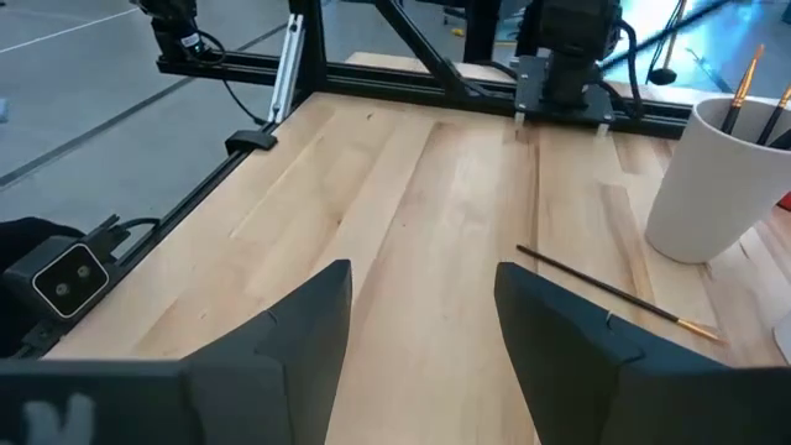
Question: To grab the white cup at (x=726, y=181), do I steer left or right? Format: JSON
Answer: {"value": "right"}

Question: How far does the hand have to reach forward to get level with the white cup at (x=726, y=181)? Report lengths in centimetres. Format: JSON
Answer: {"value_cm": 18.7}

